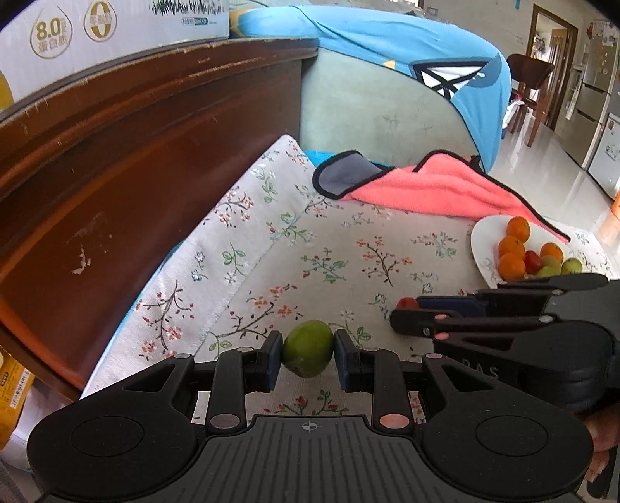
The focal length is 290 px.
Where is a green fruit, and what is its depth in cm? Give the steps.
Pixel: (309, 346)
Edges: (293, 372), (324, 323)
Apparent size = √((324 - 293)² + (372 - 323)²) = 58 px
Physical size ≈ 2.9 cm
Depth = focal length · physical size / apparent size = 290 · 2.9 / 58 = 14.5 cm
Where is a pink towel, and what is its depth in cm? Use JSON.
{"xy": [444, 185], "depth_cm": 31.8}
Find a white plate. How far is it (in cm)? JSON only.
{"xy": [489, 231], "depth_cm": 29.0}
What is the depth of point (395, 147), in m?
0.410
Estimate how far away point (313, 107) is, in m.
0.409
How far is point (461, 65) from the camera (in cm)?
28.5
